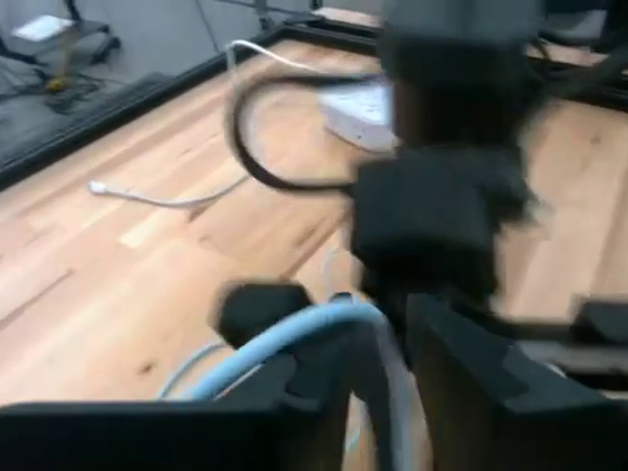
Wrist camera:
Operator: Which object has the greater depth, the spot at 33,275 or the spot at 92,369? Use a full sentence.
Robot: Between the spot at 33,275 and the spot at 92,369, the one lying at greater depth is the spot at 33,275.
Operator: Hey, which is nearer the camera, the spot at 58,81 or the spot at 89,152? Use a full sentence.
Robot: Comparing the spot at 58,81 with the spot at 89,152, the nearer to the camera is the spot at 89,152.
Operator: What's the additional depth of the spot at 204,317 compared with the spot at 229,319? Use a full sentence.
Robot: Relative to the spot at 229,319, the spot at 204,317 is further back by 16.3 centimetres.
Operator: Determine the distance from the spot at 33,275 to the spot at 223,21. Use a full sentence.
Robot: The actual distance between the spot at 33,275 and the spot at 223,21 is close to 305.7 centimetres.
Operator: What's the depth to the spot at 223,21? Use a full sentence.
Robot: The camera is separated from the spot at 223,21 by 301.5 centimetres.
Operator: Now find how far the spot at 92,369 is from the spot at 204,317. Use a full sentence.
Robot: The distance separating the spot at 204,317 and the spot at 92,369 is roughly 8.7 centimetres.
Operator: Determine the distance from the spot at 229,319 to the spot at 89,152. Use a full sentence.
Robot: distance from the spot at 229,319 to the spot at 89,152 is roughly 45.5 centimetres
